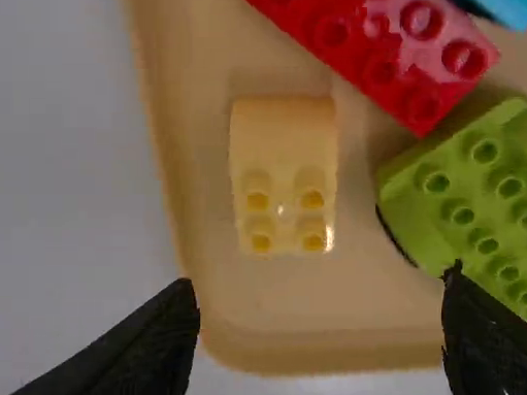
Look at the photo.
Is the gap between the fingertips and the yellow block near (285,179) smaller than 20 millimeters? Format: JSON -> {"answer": false}
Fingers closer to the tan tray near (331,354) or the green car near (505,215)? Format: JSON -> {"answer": "green car"}
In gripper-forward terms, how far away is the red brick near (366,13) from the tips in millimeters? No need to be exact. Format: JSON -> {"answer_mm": 37}
